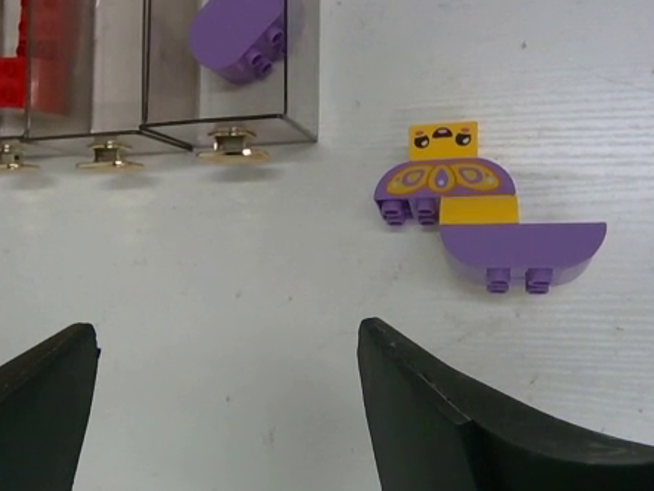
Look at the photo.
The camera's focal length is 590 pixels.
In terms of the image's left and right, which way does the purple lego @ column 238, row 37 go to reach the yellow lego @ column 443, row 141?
right

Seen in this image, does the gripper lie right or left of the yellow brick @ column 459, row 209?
left

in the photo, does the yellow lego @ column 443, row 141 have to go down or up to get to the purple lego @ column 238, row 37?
up

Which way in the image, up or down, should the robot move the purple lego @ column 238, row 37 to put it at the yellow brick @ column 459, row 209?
down

